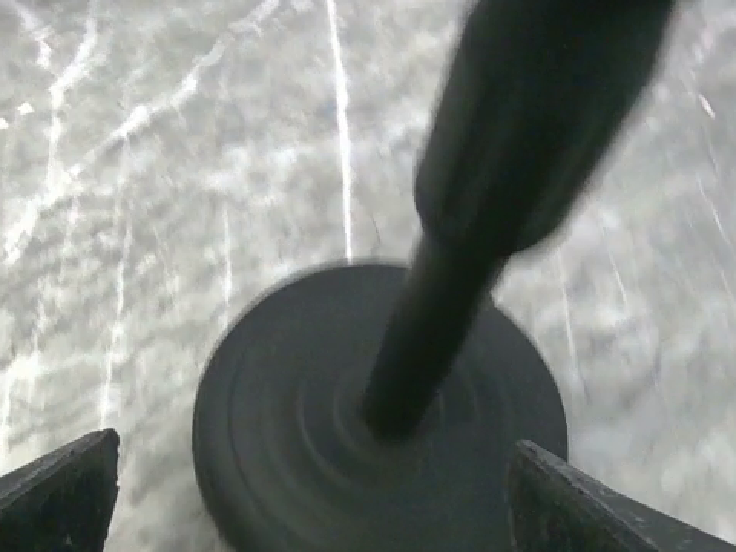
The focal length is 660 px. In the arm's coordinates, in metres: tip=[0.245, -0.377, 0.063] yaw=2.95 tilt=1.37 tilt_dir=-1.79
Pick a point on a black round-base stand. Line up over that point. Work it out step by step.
Black round-base stand: pixel (379, 437)
Going straight down, the gripper lands at: (298, 495)
Gap right in the picture ≈ 0.022 m
Gap up in the picture ≈ 0.017 m
Picture right, in the arm's axes = (cos(yaw), sin(yaw)) = (cos(2.95), sin(2.95)) = (-0.982, 0.190)
Picture up, in the arm's axes = (-sin(yaw), cos(yaw)) = (-0.190, -0.982)
Move = gap right × picture right + gap up × picture up = 0.022 × (-0.982, 0.190) + 0.017 × (-0.190, -0.982) = (-0.025, -0.013) m
New position = tip + move = (0.245, -0.377) + (-0.025, -0.013) = (0.220, -0.390) m
Length of the move = √((-0.025)² + (-0.013)²) = 0.028 m
Lined up before moving (within 0.02 m)? 0.028 ≥ 0.02, so no
